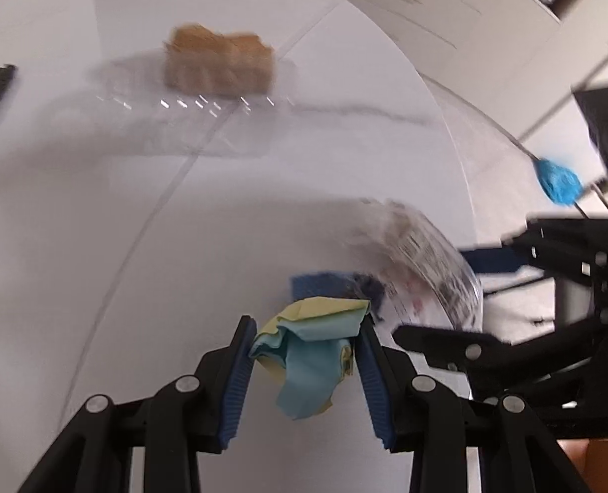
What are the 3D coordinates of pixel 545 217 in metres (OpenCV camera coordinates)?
(0.146, -0.019, 0.143)

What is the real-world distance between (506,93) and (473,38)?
0.434m

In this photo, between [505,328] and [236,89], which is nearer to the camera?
[236,89]

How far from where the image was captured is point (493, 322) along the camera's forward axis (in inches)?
44.41

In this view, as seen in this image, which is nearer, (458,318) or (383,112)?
(458,318)

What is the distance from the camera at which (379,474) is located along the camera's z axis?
0.477 ft

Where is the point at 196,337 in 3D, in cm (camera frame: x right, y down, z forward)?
(-5.7, 4.8, 15.1)

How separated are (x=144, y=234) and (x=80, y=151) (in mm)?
91

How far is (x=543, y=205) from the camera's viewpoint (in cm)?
161.2

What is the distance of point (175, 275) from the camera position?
0.160 m

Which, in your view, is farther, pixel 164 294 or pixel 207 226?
pixel 207 226

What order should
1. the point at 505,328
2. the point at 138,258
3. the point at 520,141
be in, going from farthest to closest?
the point at 520,141 → the point at 505,328 → the point at 138,258

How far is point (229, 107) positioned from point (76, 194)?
5.08 inches

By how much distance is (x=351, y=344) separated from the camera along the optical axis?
0.106 metres

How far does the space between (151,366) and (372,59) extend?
355mm

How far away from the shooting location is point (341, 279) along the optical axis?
5.47 inches

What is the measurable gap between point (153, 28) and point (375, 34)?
0.275 meters

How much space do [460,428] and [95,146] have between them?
0.247 meters

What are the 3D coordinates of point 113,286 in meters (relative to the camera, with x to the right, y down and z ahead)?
(-0.107, 0.022, 0.147)

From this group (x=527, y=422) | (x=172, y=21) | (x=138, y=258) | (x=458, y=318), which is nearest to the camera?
(x=527, y=422)

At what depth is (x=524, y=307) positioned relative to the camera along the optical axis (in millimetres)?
1218

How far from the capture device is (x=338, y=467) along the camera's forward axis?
0.143 metres

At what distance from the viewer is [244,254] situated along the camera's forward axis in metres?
0.176
